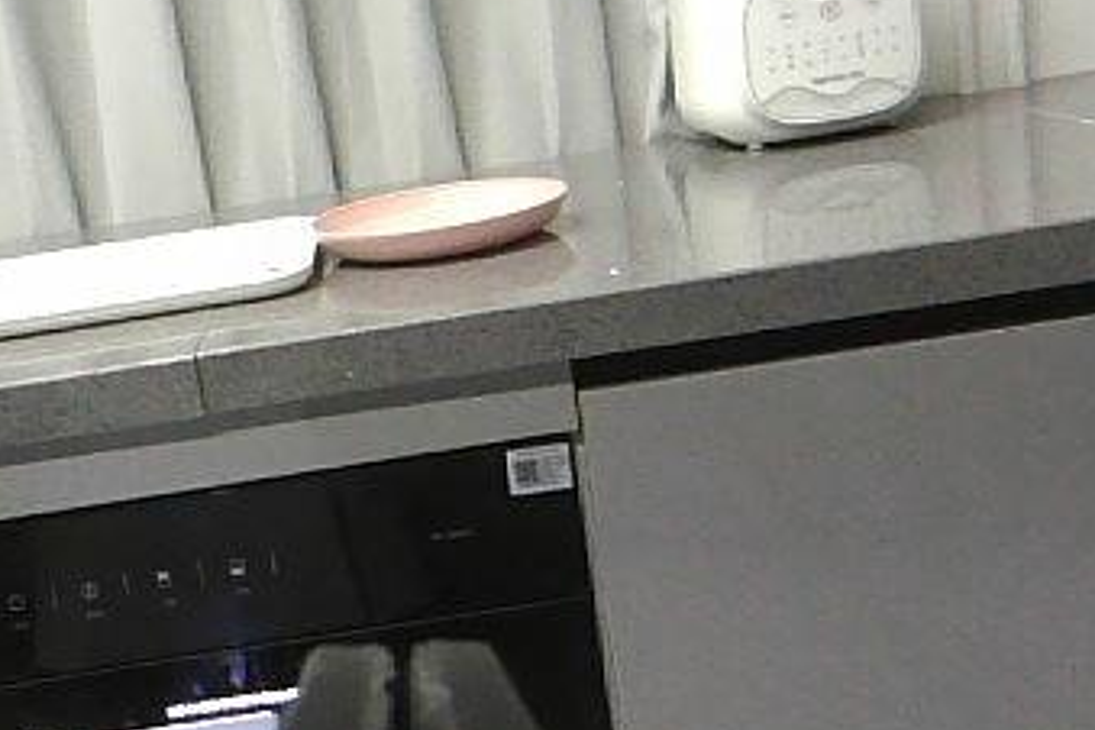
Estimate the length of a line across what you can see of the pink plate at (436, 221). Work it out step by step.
Real size ≈ 18.3 cm
Edges: (322, 242), (563, 198)
Apparent size = sqrt((563 - 322)^2 + (242 - 198)^2) = 245 px
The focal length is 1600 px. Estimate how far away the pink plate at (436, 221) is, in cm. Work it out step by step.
Depth = focal length * real size / apparent size = 1600 * 18.3 / 245 = 119.5 cm
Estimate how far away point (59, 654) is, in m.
1.039
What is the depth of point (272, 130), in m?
1.596
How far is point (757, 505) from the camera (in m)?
1.003
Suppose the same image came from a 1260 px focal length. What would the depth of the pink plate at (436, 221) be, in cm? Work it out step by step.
Depth = focal length * real size / apparent size = 1260 * 18.3 / 245 = 94.1 cm
